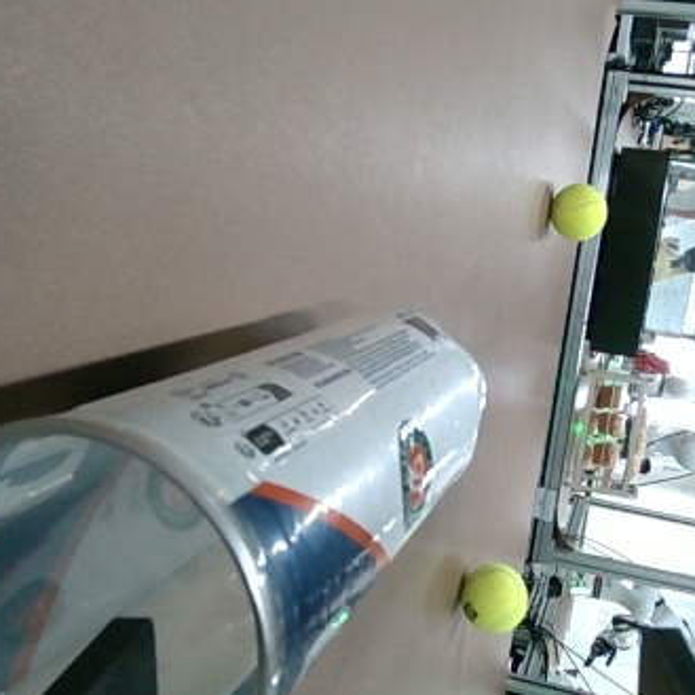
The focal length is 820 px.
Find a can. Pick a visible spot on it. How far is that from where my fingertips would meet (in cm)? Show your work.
Where the fingertips would meet: pixel (398, 671), depth: about 16.4 cm
Can: pixel (224, 501), depth: about 14.3 cm
Ahead = object depth - fingertip depth = 14.3 - 16.4 = -2.1 cm
Right of the fingertips: about -2.9 cm
Down from the fingertips: about -3.8 cm
Total distance = sqrt(ahead^2 + right^2 + down^2) = sqrt((-2.1)^2 + (-2.9)^2 + (-3.8)^2) = 5.2 cm
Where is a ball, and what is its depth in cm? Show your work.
Pixel: (493, 600)
Edges: (494, 562), (494, 632)
Size in pixels = 632 - 562 = 70 px
True size: about 6.7 cm
Depth = focal length * true size / size in pixels = 820 * 6.7 / 70 = 78.5 cm
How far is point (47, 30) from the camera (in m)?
0.162
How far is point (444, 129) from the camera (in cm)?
46.2
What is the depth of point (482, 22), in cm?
50.7
